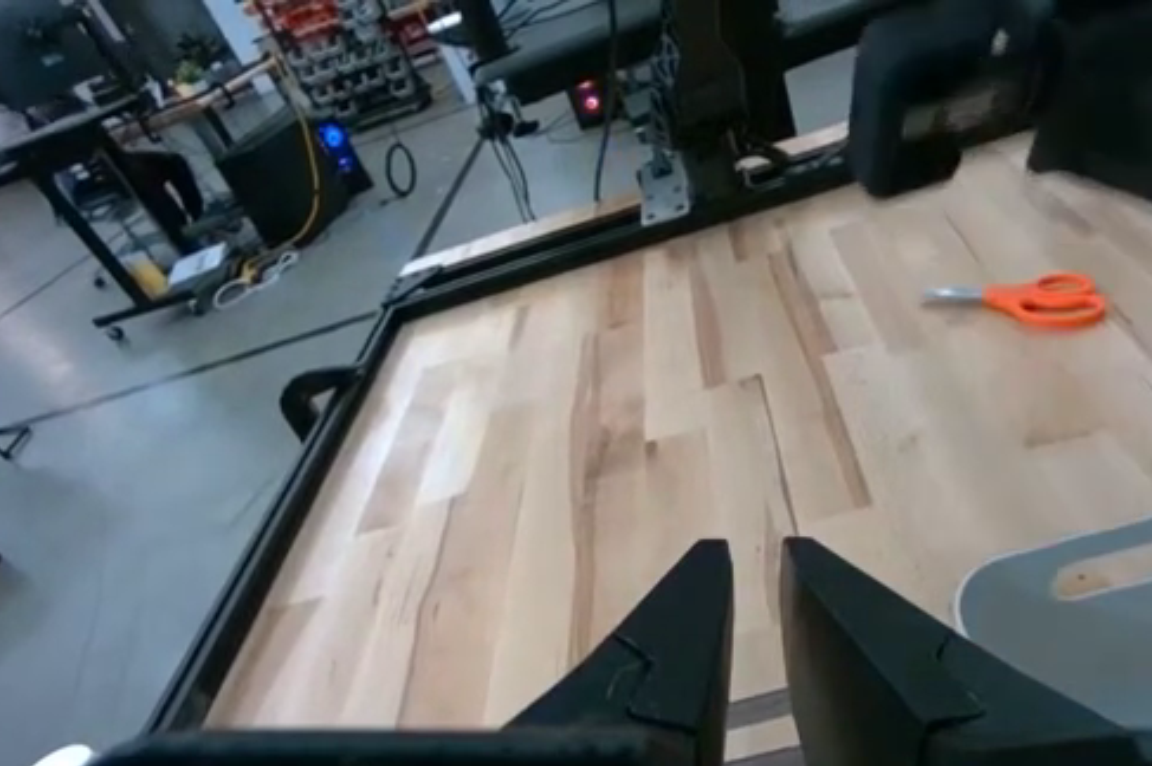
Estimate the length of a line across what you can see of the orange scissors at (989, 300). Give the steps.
Actual span ≈ 11.7 cm
Edges: (926, 300), (1103, 300)
Apparent span = 1103 - 926 = 177 px
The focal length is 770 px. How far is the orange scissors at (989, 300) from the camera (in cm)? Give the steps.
Distance = focal length × actual span / apparent span = 770 × 11.7 / 177 = 50.9 cm
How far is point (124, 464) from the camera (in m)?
2.94
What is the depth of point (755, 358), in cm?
57.4
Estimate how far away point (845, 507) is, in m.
0.43
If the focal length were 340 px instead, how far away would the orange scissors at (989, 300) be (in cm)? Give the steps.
Distance = focal length × actual span / apparent span = 340 × 11.7 / 177 = 22.5 cm
